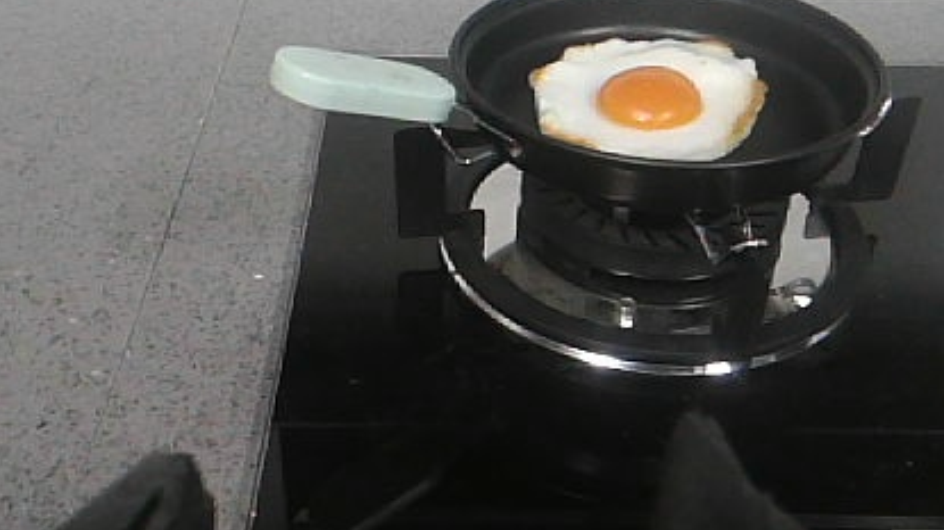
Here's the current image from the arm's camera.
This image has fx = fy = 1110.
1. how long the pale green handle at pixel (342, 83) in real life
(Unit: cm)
6.3cm.
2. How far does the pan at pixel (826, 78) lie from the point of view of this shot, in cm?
44.5cm.
